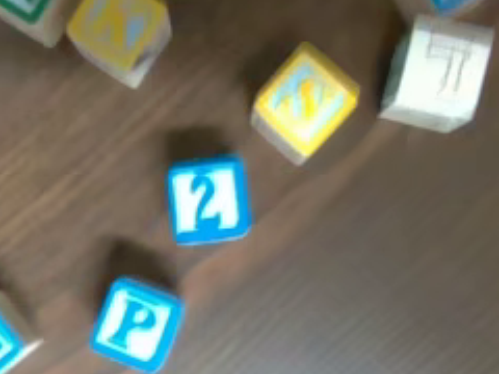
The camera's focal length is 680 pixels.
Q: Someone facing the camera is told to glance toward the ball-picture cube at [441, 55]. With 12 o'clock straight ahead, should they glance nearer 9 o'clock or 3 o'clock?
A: 9 o'clock
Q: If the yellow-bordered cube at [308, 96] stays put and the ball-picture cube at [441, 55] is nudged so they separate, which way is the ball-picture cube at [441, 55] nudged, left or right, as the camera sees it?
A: right
